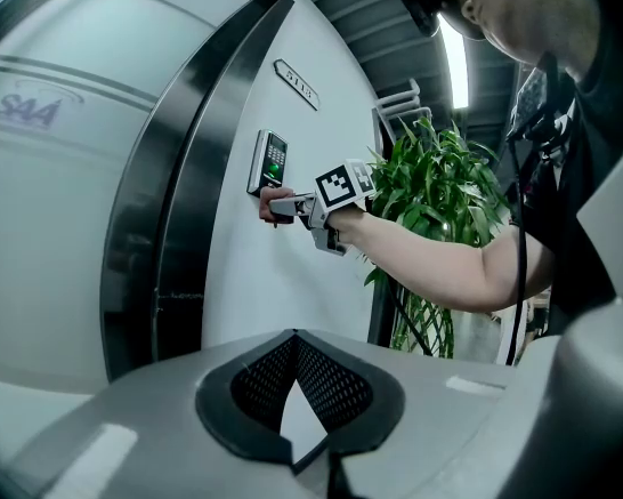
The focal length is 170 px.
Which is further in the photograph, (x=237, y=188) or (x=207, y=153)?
(x=237, y=188)

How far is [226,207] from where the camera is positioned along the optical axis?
0.341 meters

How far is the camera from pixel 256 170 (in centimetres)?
37.3

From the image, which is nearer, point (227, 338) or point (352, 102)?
point (227, 338)

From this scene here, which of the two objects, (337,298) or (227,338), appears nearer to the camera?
(227,338)

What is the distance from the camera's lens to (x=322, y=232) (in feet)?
1.054

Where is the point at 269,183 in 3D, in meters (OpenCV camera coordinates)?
(-0.099, -0.161, 0.391)

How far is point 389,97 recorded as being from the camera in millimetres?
1494

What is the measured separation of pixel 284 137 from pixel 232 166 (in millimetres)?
228

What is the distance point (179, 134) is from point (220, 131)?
0.290 feet

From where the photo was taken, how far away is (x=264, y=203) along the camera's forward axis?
0.351 m

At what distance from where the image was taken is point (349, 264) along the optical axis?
792mm

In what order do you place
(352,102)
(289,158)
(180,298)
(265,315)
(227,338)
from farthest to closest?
1. (352,102)
2. (289,158)
3. (265,315)
4. (227,338)
5. (180,298)

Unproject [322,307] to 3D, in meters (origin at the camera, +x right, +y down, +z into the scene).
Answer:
(0.041, 0.214, 0.616)

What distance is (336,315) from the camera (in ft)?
2.279

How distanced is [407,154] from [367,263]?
1.978ft

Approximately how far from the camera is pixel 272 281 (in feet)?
1.432

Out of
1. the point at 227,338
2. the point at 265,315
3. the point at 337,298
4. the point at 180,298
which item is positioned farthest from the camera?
the point at 337,298

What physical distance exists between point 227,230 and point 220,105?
0.280 meters

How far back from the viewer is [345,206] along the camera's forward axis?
0.283 meters

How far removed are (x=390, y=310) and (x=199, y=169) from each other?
1580 mm

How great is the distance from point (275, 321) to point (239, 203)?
0.319 m

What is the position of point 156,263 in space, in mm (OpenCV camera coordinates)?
(-253, 24, 220)
